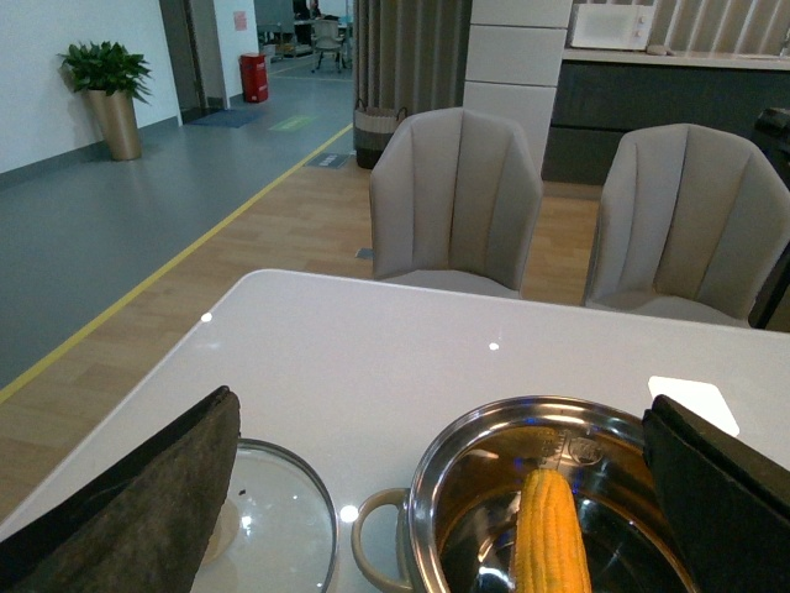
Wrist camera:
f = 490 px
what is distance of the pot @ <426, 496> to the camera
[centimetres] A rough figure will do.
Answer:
34 cm.
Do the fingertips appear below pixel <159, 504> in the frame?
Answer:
No.
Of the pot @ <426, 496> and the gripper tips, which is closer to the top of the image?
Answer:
The gripper tips.
